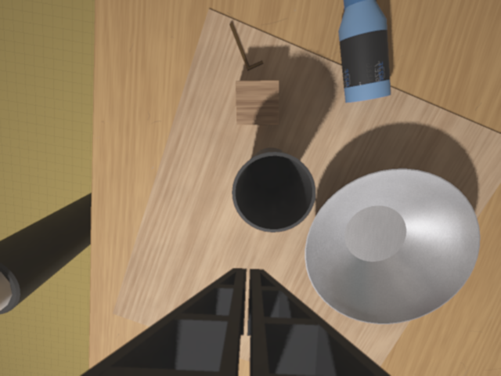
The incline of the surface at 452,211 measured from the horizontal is 43°.
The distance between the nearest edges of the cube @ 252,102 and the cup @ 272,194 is 2.5 cm.
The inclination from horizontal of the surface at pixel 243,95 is 0°.
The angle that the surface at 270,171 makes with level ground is 0°.
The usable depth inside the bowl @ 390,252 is 4.8 cm.
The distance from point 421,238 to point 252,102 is 26.2 cm.
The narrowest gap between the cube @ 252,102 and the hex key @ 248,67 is 1.3 cm.
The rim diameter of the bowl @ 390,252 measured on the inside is 18.6 cm.
